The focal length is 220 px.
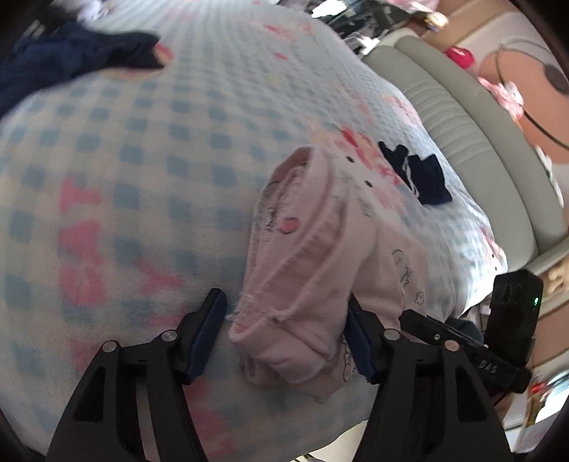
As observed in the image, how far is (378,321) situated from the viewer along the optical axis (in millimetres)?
83

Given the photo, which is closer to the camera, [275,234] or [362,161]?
[275,234]

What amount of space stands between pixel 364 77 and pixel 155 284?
85.3cm

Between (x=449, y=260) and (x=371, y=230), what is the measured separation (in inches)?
11.02

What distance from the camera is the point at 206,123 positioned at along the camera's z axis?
0.137 meters

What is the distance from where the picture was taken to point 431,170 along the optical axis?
1.312ft

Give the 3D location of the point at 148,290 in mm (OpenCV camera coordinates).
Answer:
(-55, 23, 78)

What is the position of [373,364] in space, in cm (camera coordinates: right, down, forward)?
(3.3, 4.5, 6.2)

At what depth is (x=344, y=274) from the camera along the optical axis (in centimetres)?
9.0

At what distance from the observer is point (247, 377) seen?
86 millimetres

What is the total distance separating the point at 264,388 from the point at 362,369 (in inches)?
1.97

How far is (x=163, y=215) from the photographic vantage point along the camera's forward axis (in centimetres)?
9.5

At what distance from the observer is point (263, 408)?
0.083m

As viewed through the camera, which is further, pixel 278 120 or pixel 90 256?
pixel 278 120

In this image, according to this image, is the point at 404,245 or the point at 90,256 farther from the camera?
the point at 404,245

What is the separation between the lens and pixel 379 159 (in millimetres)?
310

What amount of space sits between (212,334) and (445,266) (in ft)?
1.028
